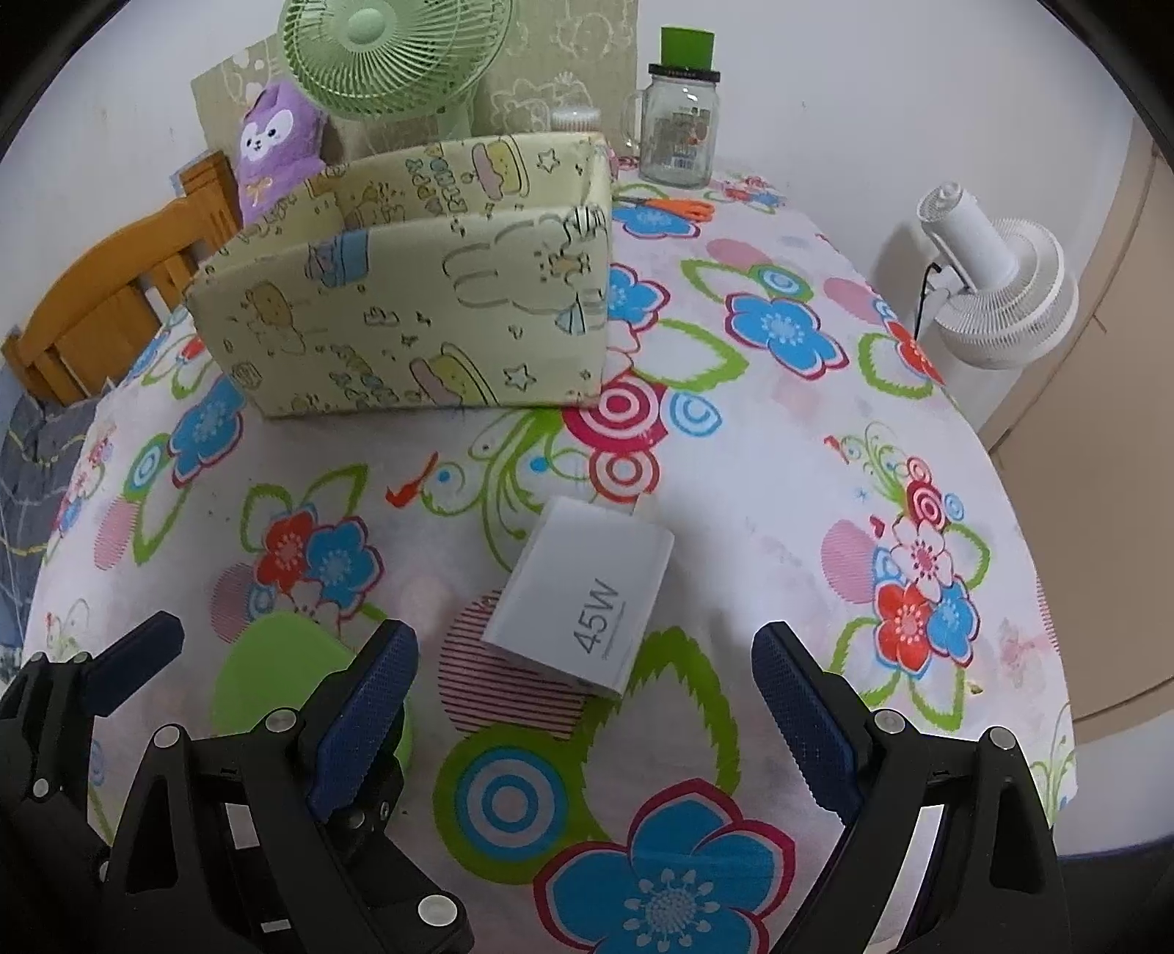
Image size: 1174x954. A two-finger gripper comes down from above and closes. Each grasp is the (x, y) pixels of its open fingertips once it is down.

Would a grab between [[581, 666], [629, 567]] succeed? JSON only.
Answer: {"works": false, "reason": "too_narrow"}

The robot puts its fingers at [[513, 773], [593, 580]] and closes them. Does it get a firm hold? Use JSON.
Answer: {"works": false, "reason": "finger_hits_object"}

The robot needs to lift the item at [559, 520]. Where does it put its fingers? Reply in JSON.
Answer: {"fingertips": [[495, 575], [676, 636]]}

